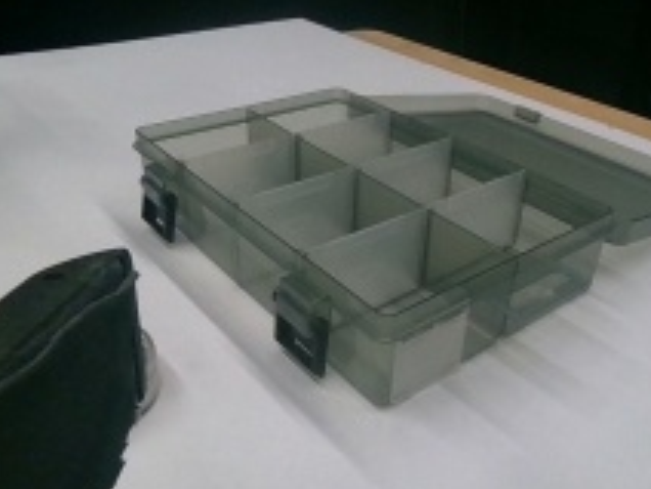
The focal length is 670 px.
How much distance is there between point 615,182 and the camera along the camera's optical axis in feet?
1.25

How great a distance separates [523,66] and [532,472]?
4.817ft

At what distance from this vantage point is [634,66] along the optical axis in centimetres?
141.4

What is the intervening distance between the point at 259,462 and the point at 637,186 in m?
0.28

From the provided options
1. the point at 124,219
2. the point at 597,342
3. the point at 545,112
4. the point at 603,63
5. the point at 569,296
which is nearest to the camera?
the point at 569,296

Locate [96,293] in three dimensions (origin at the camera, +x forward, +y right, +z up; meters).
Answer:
(0.080, -0.026, -0.006)

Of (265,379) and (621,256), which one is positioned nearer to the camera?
(265,379)

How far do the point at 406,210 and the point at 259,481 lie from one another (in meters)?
0.13

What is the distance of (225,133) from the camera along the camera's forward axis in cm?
36.8

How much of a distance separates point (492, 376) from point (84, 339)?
0.20 metres

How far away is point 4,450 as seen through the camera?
0.07m

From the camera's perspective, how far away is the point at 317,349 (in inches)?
9.17

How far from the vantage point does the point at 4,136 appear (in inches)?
17.24

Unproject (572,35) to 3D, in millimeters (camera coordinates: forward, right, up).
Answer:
(1447, 559, 472)

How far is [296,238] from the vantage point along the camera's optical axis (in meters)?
0.30

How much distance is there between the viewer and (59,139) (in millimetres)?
434

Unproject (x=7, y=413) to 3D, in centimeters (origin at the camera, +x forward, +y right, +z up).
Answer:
(6.4, -2.9, -1.5)

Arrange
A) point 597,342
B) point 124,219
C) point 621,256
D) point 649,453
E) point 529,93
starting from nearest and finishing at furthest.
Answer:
point 649,453 → point 597,342 → point 621,256 → point 124,219 → point 529,93

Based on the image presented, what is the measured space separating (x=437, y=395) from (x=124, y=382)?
0.17m

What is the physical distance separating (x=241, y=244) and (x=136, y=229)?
3.37 inches

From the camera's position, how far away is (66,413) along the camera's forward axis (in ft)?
0.24

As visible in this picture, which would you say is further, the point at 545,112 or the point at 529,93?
the point at 529,93

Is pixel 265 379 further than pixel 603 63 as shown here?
No
